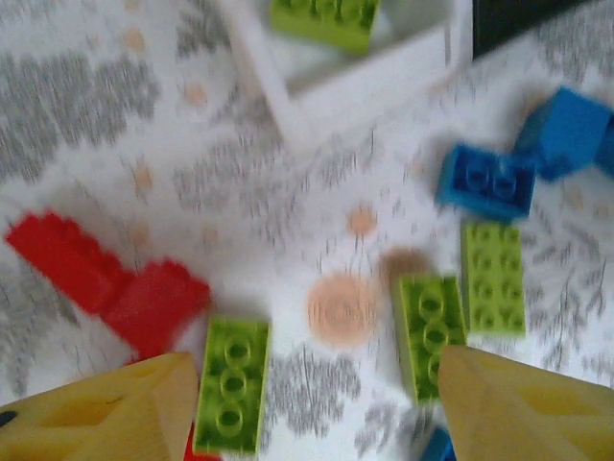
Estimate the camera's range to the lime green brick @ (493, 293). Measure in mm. 206 mm
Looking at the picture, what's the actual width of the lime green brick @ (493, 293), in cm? 3 cm
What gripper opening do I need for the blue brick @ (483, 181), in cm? 4 cm
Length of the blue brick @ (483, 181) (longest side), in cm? 5 cm
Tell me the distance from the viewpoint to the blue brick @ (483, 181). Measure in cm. 21 cm
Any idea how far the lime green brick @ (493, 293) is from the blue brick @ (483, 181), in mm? 63 mm
